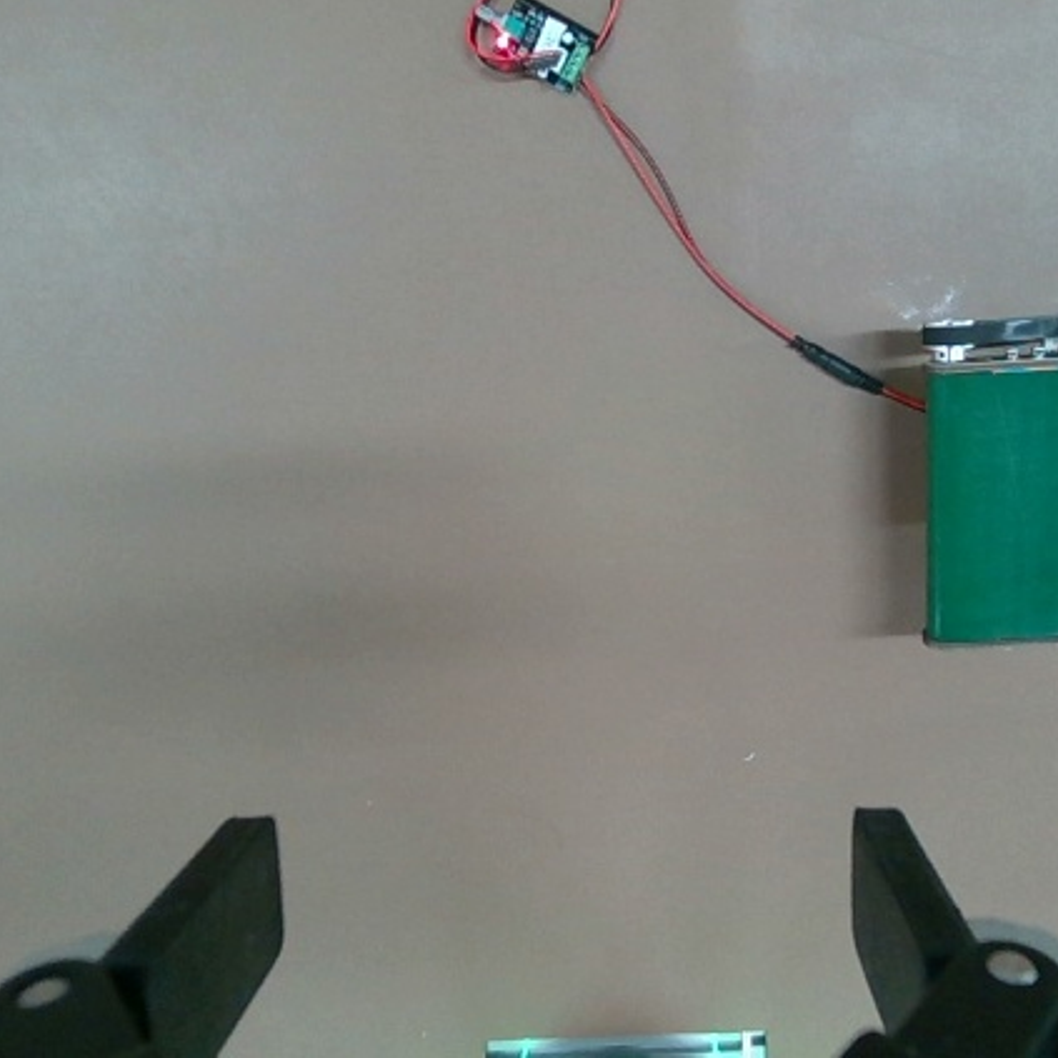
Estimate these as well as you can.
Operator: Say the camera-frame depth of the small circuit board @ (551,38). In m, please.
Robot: approximately 0.526 metres
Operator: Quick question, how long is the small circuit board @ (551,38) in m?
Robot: approximately 0.050 metres
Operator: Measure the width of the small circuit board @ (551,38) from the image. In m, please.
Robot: approximately 0.033 metres
